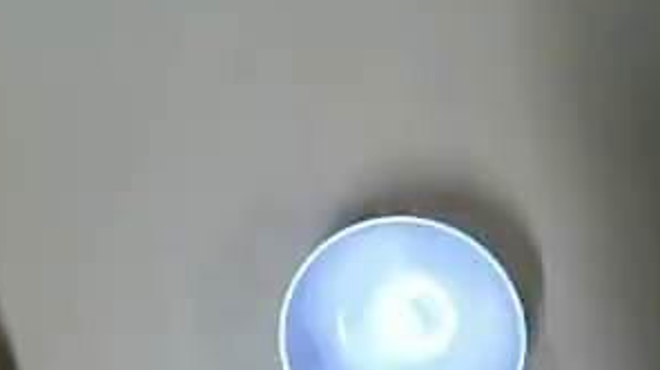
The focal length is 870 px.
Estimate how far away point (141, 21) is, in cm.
51.1
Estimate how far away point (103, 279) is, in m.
0.540
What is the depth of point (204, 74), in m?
0.513
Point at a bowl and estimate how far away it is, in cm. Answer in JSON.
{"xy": [402, 315], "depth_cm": 51.0}
